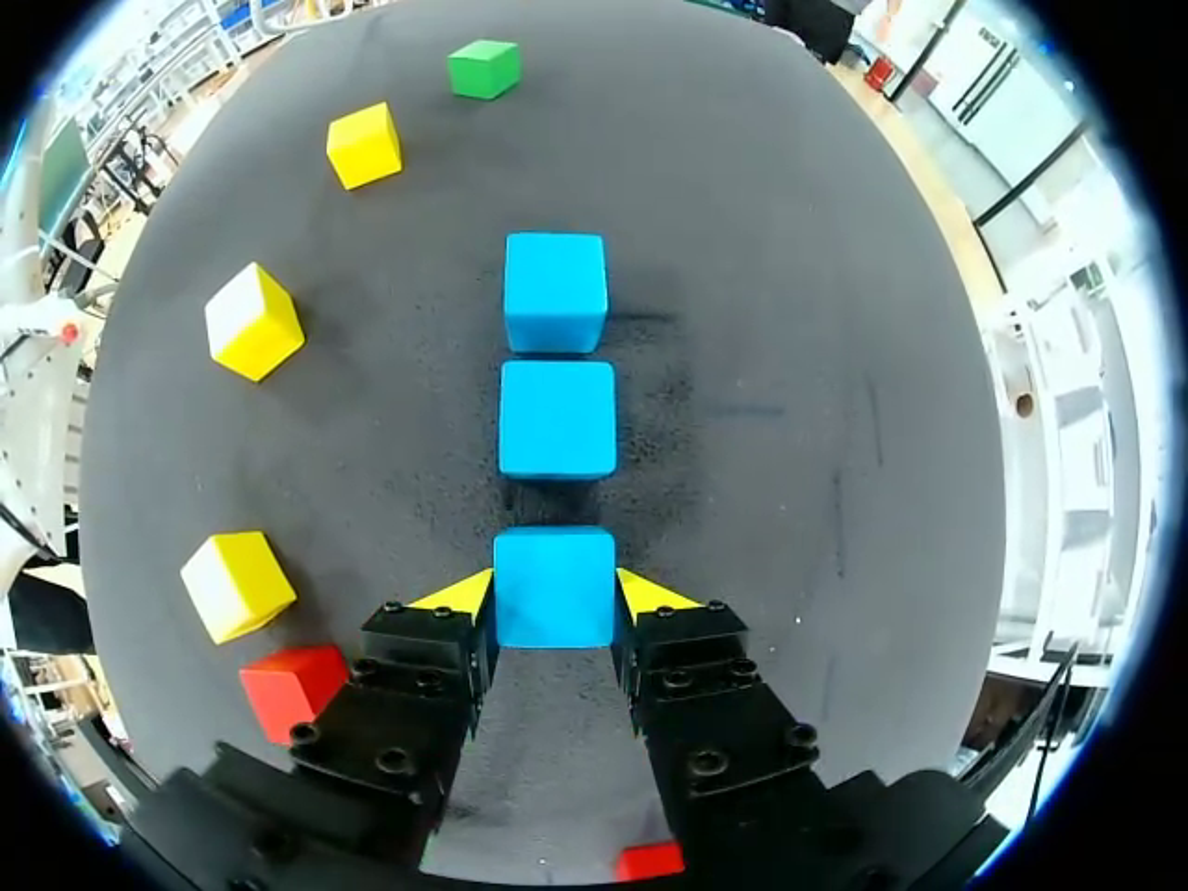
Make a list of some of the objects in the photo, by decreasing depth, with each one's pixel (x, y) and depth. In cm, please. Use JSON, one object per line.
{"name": "yellow cube", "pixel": [362, 147], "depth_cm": 12.5}
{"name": "yellow cube", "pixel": [253, 325], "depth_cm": 10.1}
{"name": "red cube", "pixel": [284, 689], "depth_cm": 7.7}

